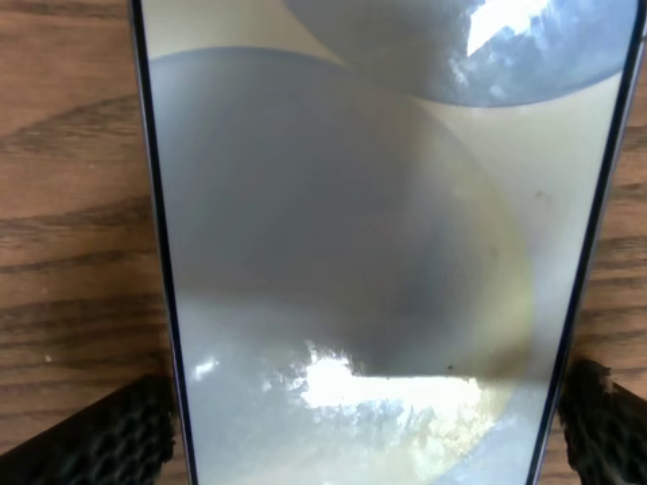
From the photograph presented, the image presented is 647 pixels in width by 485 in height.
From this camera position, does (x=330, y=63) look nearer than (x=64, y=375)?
Yes

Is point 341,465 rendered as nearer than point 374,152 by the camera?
No

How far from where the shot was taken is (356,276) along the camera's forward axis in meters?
0.082

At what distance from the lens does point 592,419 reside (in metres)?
0.079

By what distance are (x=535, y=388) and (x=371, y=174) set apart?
0.058m

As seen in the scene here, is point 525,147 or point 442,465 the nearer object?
point 525,147

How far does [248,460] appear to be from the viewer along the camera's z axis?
3.88 inches

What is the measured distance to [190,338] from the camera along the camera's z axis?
9.0cm

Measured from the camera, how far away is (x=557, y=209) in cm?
7.6

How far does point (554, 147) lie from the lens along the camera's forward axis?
0.235ft

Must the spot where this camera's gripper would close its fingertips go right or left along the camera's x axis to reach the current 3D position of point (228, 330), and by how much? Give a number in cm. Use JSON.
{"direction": "left", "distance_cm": 2.5}

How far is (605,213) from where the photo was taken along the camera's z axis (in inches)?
3.10

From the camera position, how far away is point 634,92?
0.234ft

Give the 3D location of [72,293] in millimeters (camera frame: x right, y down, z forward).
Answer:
(-52, 10, 94)

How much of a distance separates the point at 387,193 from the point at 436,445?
0.189ft

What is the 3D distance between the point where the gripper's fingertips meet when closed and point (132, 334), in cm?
4.8

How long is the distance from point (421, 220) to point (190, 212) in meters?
0.042

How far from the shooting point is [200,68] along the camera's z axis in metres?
0.073

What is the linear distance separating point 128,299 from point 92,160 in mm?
29

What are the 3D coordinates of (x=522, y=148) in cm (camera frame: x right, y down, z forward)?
(3.4, -1.6, 7.2)

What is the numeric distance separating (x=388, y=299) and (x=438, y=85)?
3.9 centimetres

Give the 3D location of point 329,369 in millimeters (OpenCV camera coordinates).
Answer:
(1, 26, 89)

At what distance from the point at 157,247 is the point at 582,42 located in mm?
83

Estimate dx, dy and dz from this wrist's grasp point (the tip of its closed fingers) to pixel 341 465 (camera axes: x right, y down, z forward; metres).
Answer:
(-0.002, 0.016, 0.002)
